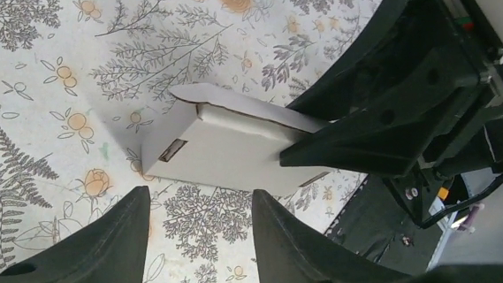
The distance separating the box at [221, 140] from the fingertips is 8.9cm.
